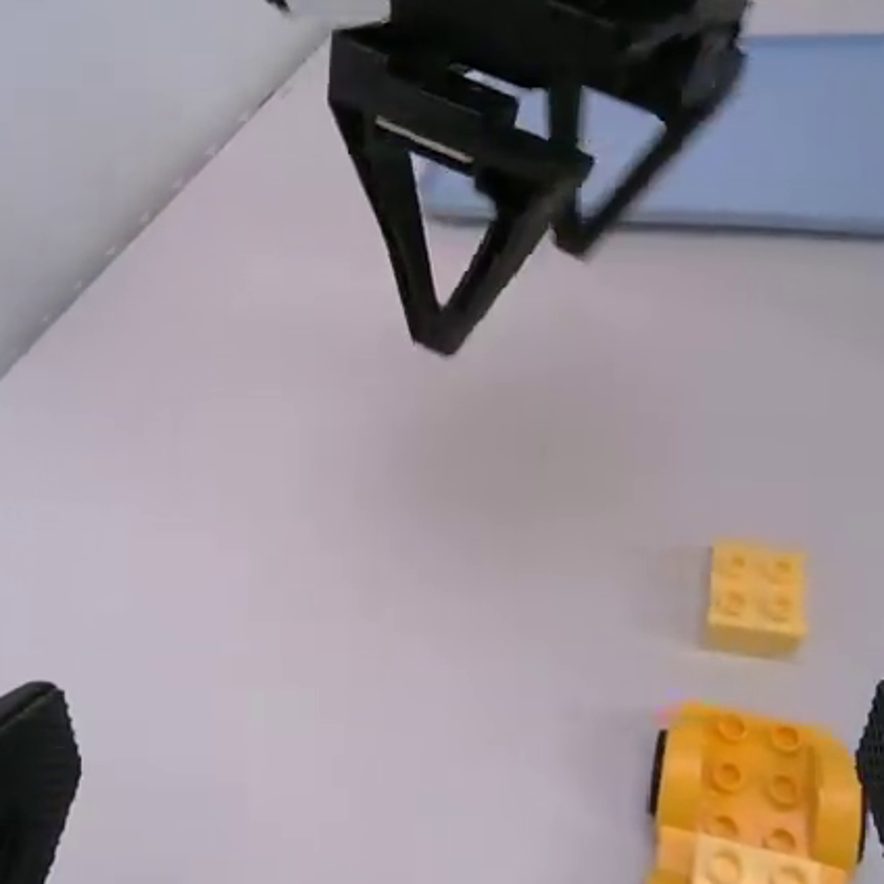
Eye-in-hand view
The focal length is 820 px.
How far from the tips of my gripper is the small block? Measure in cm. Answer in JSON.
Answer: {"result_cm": 22.6}
